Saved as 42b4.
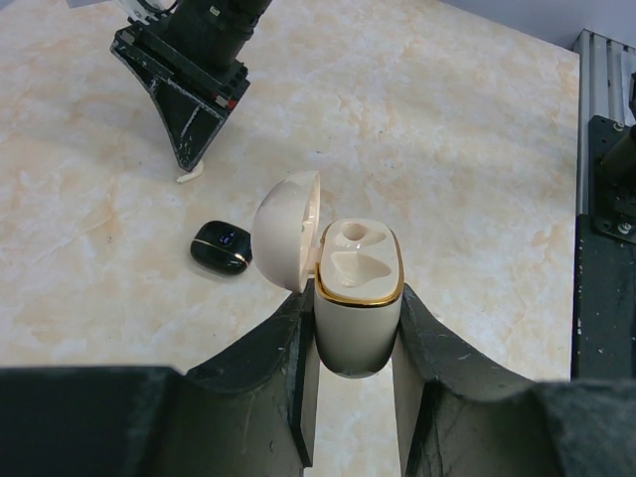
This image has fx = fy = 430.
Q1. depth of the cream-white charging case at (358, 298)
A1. approximately 0.100 m

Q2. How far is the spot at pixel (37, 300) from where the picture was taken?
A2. approximately 0.362 m

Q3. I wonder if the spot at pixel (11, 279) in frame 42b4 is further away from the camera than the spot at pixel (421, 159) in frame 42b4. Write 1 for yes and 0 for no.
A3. 0

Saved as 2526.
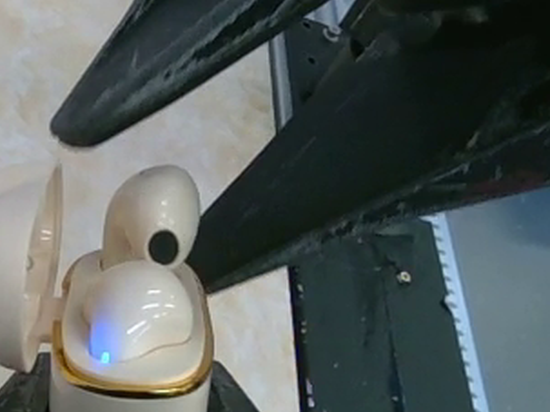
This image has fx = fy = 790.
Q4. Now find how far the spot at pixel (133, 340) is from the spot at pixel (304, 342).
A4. approximately 0.373 m

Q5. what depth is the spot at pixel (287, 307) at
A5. approximately 0.478 m

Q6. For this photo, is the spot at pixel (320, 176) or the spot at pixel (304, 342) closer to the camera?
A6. the spot at pixel (320, 176)

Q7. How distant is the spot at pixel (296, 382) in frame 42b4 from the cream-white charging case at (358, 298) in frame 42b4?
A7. approximately 0.025 m

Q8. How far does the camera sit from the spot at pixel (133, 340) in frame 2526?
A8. approximately 0.100 m

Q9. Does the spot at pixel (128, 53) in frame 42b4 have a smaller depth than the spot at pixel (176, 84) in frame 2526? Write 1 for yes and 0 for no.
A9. 0

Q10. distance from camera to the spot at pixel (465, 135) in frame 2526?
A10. approximately 0.134 m

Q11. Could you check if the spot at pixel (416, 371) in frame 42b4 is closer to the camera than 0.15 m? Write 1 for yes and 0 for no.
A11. 1

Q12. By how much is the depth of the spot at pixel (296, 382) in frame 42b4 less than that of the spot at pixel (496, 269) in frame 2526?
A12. 0.506 m

